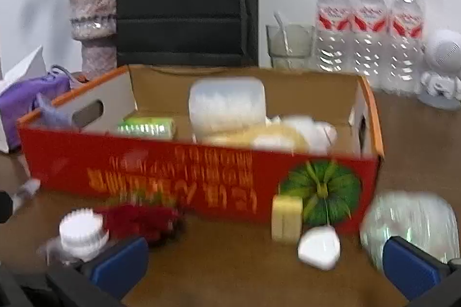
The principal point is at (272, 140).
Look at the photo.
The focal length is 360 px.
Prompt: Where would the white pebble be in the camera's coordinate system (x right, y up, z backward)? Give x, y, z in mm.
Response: (36, -65, -240)

